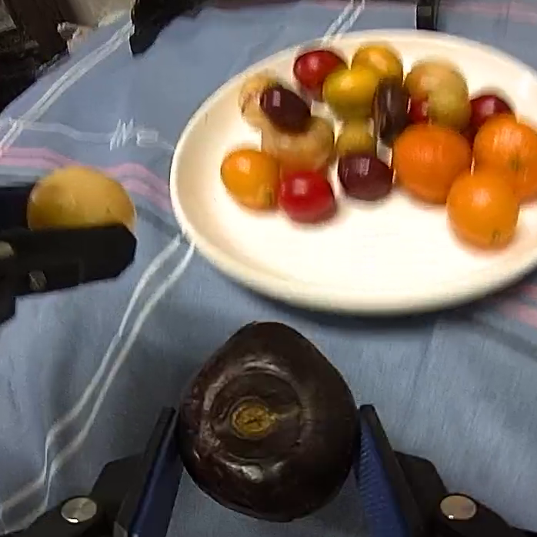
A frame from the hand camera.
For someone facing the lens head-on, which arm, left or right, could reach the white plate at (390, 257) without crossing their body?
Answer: left
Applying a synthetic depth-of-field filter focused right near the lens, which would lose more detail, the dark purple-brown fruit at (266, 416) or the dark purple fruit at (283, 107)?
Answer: the dark purple fruit
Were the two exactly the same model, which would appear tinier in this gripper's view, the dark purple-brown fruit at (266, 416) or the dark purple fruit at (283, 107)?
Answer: the dark purple fruit
